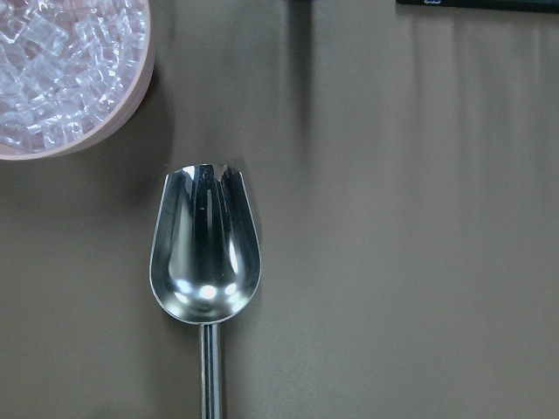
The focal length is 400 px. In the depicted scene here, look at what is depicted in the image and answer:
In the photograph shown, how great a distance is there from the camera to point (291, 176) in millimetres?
401

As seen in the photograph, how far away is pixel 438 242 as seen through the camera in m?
0.40

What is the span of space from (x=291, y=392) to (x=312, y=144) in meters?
0.25

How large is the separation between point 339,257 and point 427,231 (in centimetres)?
9.1

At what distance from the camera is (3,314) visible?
0.39m

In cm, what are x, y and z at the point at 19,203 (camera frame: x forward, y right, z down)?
(39.7, -25.7, -0.4)

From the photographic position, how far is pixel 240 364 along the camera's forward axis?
0.40 m

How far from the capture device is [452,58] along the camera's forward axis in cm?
40.5

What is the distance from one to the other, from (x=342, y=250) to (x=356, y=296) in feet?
0.15

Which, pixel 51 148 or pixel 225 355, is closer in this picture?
pixel 51 148

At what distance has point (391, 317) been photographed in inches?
15.73

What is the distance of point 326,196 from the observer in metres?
0.40

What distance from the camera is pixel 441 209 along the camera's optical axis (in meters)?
0.40

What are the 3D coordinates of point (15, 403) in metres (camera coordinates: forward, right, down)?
(0.392, -0.259, 0.191)

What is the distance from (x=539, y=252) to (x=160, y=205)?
0.37m

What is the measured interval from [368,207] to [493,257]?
0.442ft

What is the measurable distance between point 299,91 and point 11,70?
253 millimetres

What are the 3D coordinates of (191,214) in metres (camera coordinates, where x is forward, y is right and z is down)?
(0.378, -0.083, 0.006)

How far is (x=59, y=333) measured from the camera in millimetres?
394

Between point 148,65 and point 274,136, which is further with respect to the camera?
point 274,136
